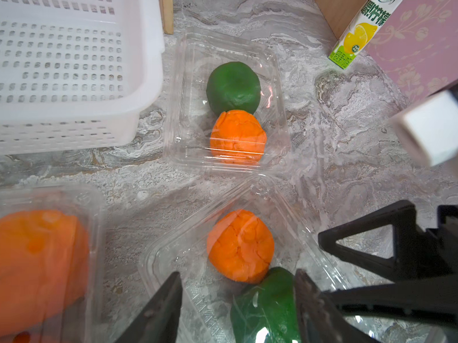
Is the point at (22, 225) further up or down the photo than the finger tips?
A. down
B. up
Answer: B
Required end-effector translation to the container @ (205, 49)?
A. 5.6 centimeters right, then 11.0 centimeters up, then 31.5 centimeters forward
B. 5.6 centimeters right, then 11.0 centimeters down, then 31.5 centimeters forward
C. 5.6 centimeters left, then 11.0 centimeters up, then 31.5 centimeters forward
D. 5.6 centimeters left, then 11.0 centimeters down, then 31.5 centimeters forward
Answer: C
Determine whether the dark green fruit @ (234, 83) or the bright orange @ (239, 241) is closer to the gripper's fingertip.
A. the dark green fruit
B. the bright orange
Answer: B
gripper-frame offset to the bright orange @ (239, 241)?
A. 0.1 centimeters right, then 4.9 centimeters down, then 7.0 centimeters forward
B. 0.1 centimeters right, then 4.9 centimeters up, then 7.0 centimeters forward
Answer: A
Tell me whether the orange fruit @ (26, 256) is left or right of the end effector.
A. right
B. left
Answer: B
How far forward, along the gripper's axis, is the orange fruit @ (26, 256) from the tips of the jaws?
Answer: 1.8 centimeters
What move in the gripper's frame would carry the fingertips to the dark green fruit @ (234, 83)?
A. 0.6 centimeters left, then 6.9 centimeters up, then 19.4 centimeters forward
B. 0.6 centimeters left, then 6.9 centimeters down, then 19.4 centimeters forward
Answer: A
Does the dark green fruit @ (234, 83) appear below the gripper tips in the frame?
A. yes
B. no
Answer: B
